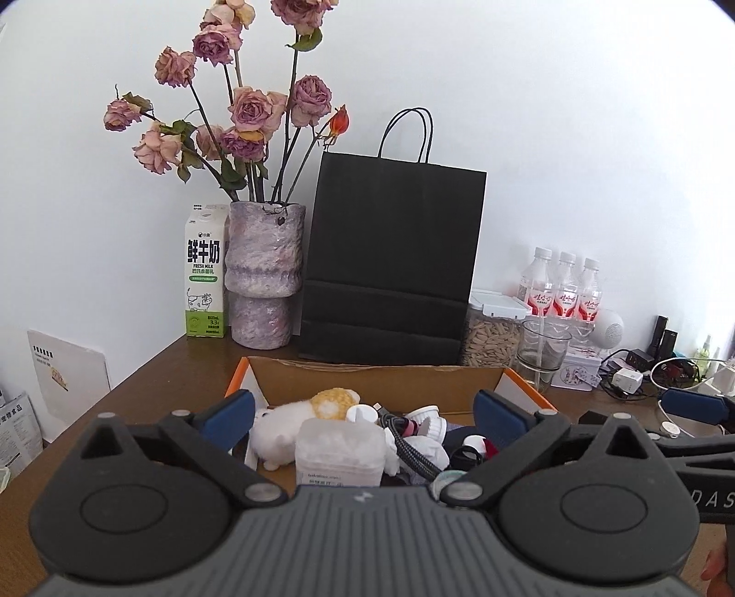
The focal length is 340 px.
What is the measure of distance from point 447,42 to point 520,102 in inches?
7.14

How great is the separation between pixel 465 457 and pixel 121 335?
0.807 m

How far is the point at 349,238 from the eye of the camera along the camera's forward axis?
0.509m

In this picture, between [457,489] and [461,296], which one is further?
[461,296]

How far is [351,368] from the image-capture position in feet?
1.286

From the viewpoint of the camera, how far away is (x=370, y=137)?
562 millimetres

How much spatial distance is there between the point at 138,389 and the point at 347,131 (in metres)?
0.538

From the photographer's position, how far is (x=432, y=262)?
0.506 meters

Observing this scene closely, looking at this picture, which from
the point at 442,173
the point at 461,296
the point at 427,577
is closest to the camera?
the point at 427,577

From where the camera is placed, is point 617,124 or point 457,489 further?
point 617,124

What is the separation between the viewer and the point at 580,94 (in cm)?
50.6

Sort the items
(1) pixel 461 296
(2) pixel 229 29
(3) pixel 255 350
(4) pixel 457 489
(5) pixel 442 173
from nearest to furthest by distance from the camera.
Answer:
(4) pixel 457 489 → (2) pixel 229 29 → (5) pixel 442 173 → (1) pixel 461 296 → (3) pixel 255 350

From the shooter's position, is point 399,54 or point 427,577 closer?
point 427,577

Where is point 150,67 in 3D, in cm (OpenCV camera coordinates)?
(-48.6, -54.5, 51.9)

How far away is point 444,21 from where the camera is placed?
484mm

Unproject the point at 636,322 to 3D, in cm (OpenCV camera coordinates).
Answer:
(64.7, 3.4, 63.1)

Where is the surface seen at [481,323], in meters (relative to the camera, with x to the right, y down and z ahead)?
(0.188, 0.025, 0.531)

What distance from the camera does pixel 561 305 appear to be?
57.5 centimetres

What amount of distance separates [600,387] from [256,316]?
643 millimetres

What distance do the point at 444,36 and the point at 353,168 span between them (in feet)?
1.168

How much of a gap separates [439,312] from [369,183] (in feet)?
0.741

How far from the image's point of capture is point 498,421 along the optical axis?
113mm

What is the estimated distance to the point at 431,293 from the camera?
0.517 m
